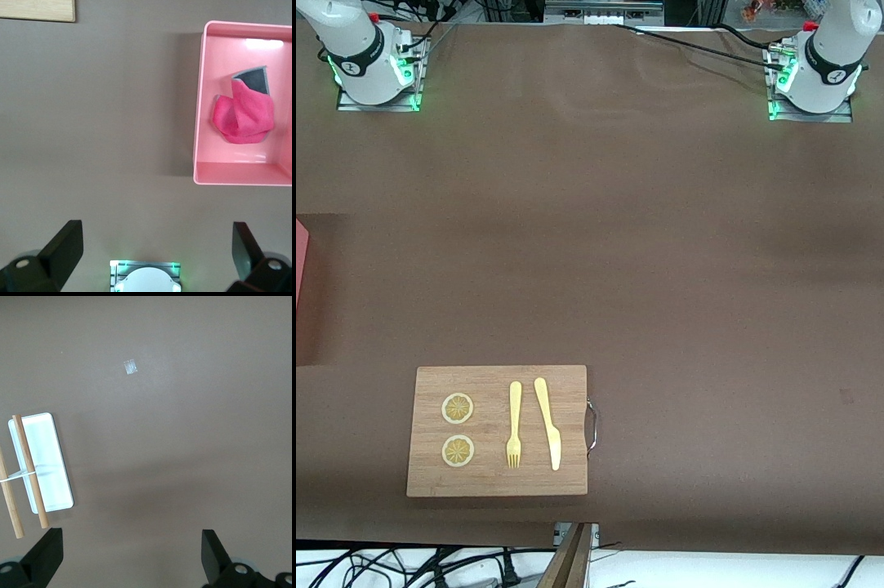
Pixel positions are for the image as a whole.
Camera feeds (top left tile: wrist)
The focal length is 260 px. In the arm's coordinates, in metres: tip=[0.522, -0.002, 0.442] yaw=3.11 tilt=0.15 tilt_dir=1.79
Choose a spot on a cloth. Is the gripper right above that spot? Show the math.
Cloth: at (245, 116)
Where the gripper would land: (162, 110)
Gap right in the image ~ 0.177 m
Gap up in the image ~ -0.005 m
Image right, in the arm's axes = (cos(yaw), sin(yaw)) = (cos(3.11), sin(3.11)) = (-1.000, 0.032)
Image up, in the arm's axes = (-sin(yaw), cos(yaw)) = (-0.032, -1.000)
Move = gap right * image right + gap up * image up = 0.177 * (-1.000, 0.032) + (-0.005) * (-0.032, -1.000) = (-0.177, 0.011) m
Goal = tip + move = (0.522, -0.002) + (-0.177, 0.011) = (0.345, 0.009) m
Distance to move = sqrt((-0.177)**2 + 0.011**2) = 0.177 m
Lined up (within 0.02 m)? 0.177 >= 0.02, so no
